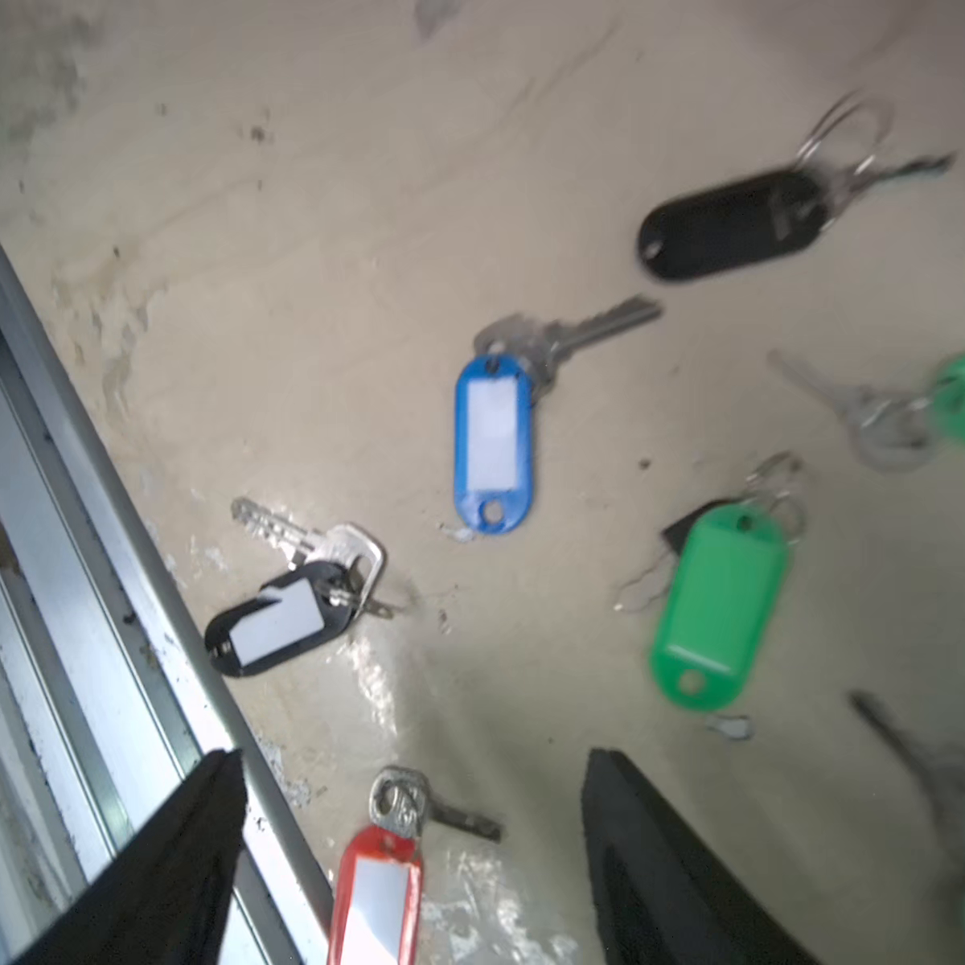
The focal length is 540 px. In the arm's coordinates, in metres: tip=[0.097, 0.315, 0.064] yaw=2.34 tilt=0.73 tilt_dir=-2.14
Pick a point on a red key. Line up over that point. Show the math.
Red key: pixel (375, 897)
Going straight down, the gripper lands at: (456, 727)
Error right in the image ≈ -0.021 m
Error up in the image ≈ -0.039 m
Image right, in the arm's axes = (cos(yaw), sin(yaw)) = (cos(2.34), sin(2.34)) = (-0.696, 0.718)
Image up, in the arm's axes = (-sin(yaw), cos(yaw)) = (-0.718, -0.696)
Move = error right · image right + error up · image up = -0.021 · (-0.696, 0.718) + (-0.039) · (-0.718, -0.696) = (0.043, 0.012) m
Goal = tip + move = (0.097, 0.315) + (0.043, 0.012) = (0.140, 0.327) m
Length of the move = √(0.043² + 0.012²) = 0.045 m
Lined up to begin with (within 0.02 m)? 0.045 ≥ 0.02, so no
